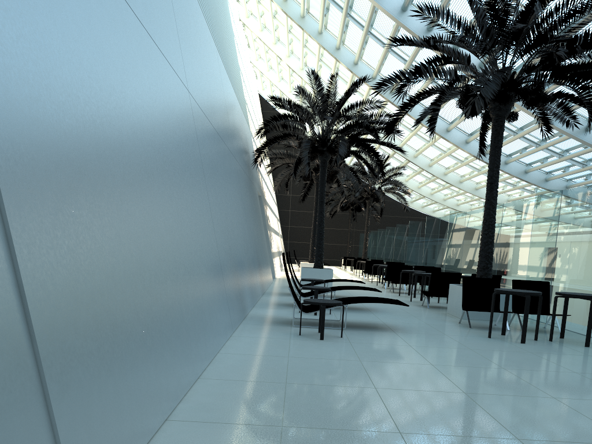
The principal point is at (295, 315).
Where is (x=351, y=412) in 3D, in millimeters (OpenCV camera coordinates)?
(425, 745, 3881)

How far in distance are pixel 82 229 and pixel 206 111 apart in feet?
19.9

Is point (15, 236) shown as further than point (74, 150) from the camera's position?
No

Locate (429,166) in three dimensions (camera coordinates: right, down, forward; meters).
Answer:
(7.27, -8.12, 27.48)

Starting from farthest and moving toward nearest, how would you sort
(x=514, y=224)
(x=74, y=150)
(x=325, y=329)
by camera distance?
(x=514, y=224), (x=325, y=329), (x=74, y=150)

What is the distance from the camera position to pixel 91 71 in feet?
10.3

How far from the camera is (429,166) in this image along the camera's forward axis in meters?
27.5

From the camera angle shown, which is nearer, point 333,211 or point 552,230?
point 552,230

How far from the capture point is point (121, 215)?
325 centimetres

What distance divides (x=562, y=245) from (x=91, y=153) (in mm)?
9309

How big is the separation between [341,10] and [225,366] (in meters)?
17.4

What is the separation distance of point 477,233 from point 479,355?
891 cm

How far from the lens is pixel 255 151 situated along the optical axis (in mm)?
16593

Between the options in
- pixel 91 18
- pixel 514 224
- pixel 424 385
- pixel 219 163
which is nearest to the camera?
pixel 91 18

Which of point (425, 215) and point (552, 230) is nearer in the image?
point (552, 230)

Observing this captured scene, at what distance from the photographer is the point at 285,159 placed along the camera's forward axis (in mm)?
21080

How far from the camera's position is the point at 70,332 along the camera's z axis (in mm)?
2307

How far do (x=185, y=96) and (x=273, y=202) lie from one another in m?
26.9

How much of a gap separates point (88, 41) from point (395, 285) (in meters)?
17.8

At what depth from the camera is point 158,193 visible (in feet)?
14.0

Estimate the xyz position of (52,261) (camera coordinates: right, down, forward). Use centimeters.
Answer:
(-109, -24, 225)

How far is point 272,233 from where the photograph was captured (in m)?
24.1

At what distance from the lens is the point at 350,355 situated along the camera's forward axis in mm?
5994
